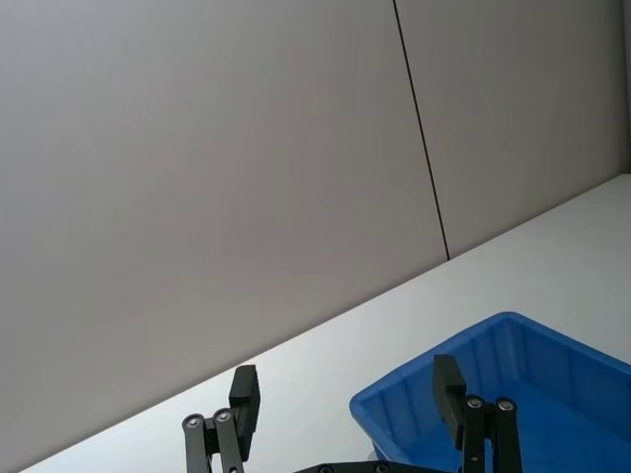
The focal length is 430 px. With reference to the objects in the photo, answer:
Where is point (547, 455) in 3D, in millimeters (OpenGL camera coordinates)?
(177, -167, -323)

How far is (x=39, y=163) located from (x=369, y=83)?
0.41 metres

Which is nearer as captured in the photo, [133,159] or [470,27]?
[133,159]

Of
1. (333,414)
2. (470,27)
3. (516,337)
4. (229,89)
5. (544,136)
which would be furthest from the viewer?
(544,136)

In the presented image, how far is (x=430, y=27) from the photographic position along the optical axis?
58.4 cm

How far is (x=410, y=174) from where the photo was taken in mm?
622

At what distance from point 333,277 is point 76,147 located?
35.6 cm

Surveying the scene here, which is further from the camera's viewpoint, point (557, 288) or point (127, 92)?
point (557, 288)

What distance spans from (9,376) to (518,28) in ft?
2.67

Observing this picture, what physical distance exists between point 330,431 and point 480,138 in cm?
48.0

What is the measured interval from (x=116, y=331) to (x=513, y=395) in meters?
0.43

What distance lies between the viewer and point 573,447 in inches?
12.59

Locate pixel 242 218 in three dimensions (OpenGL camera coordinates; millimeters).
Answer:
(-91, 23, -539)

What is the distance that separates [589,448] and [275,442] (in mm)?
270

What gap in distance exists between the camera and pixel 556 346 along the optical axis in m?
0.34

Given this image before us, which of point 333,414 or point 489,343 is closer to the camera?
point 489,343

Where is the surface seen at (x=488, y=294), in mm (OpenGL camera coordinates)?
(224, -76, -549)

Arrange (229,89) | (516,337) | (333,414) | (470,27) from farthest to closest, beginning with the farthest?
(470,27)
(229,89)
(333,414)
(516,337)

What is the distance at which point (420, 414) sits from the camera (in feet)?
1.20

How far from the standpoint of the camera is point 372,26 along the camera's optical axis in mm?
556

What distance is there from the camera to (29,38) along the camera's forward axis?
1.403 ft

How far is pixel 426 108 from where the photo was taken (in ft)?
2.00

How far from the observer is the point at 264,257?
1.839 ft
